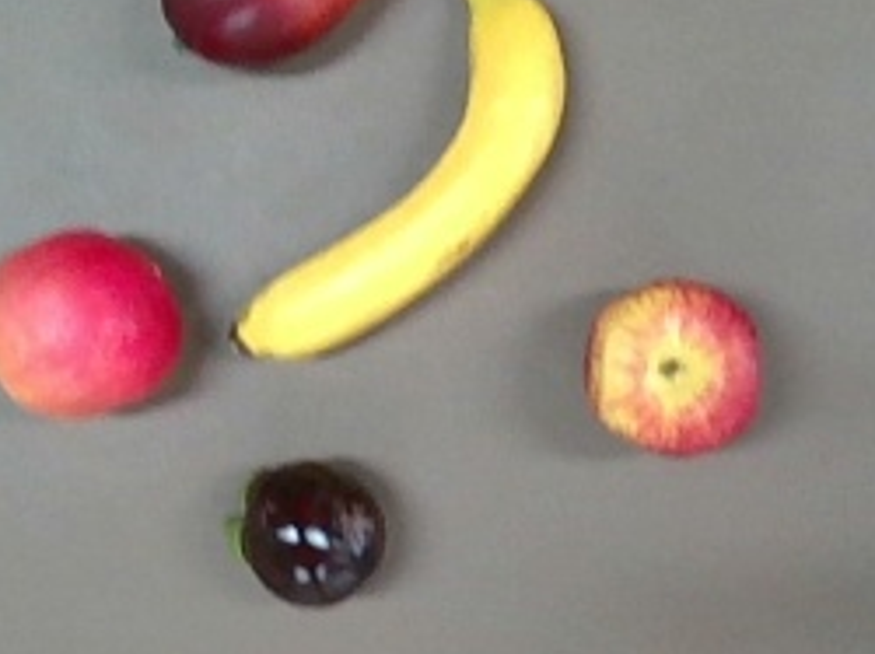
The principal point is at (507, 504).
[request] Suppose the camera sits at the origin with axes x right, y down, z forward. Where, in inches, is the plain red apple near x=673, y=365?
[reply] 2.5, -2.1, 20.5
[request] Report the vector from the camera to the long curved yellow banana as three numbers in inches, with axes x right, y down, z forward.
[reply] -2.1, -3.7, 21.4
